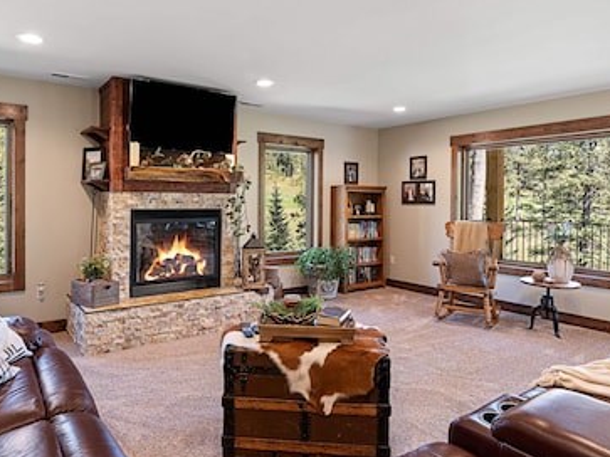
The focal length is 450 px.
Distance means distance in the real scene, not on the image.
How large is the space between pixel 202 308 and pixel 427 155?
3665 mm

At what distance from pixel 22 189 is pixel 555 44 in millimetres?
4470

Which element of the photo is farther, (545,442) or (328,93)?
(328,93)

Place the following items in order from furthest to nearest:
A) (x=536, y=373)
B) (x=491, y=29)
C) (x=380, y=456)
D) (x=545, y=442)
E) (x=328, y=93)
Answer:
(x=328, y=93) > (x=536, y=373) > (x=491, y=29) > (x=380, y=456) > (x=545, y=442)

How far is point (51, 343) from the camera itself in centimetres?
254

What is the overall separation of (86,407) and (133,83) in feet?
9.70

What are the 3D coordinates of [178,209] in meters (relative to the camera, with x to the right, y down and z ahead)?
(-1.26, -0.20, 4.37)

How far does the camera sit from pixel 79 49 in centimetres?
311

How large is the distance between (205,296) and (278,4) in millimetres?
2785

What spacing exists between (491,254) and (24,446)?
14.9 ft

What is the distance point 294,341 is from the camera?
227cm

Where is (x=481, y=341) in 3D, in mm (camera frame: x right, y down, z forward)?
(1572, 1006, 4173)

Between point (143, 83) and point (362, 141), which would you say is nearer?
point (143, 83)

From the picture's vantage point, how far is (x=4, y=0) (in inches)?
91.0

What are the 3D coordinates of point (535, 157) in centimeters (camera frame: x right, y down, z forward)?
(264, -84, 526)

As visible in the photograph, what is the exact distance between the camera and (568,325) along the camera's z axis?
15.9 ft

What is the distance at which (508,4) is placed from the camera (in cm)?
246

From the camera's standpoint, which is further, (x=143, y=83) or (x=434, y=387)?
(x=143, y=83)

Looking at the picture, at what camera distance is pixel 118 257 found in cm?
397

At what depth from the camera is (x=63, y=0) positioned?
2.33 meters

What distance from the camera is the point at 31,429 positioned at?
1.59 m

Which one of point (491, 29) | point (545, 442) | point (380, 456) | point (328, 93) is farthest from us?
point (328, 93)

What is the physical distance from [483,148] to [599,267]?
183 centimetres
